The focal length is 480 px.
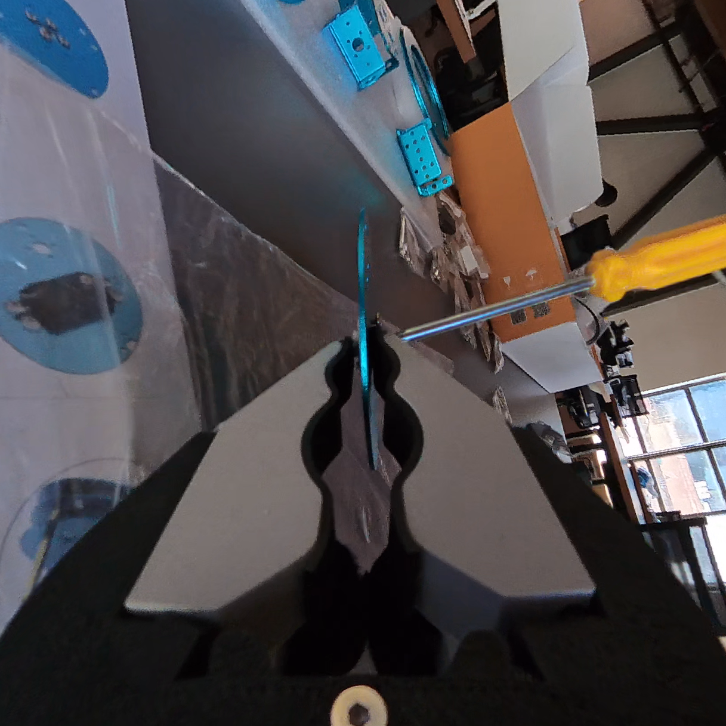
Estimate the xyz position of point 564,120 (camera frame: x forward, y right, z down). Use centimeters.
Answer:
(89.1, 36.6, -43.5)

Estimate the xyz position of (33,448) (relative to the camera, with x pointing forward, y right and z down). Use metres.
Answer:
(0.104, -0.071, 0.019)

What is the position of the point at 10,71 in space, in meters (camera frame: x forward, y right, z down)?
(0.127, -0.089, -0.073)

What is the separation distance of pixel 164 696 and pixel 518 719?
3.7 cm

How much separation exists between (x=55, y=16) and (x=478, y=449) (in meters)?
0.169

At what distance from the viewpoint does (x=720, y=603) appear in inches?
72.69

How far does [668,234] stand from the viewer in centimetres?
16.6

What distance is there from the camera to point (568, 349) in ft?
1.911

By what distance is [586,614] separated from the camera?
62 mm

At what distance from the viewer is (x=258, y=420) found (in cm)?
9.7

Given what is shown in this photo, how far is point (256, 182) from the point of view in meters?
0.212

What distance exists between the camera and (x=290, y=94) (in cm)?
26.7

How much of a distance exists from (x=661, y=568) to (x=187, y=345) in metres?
0.132

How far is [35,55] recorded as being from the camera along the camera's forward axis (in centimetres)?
13.5

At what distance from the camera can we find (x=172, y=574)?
0.220 feet
